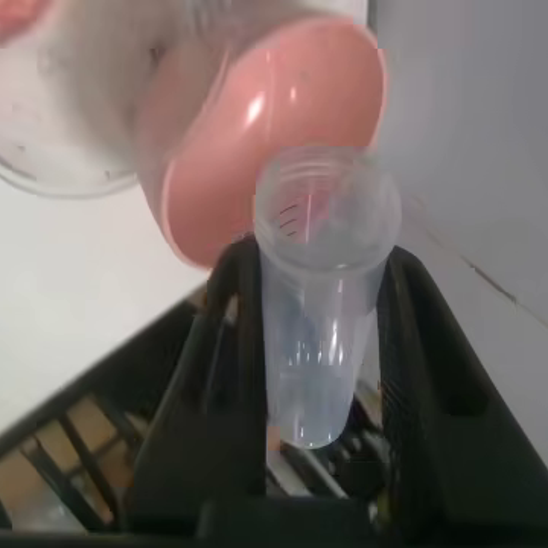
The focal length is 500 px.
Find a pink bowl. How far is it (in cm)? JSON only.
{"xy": [274, 90], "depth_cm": 28.5}
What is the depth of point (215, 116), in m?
0.287
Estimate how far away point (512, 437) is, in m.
0.076
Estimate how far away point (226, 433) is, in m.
0.079
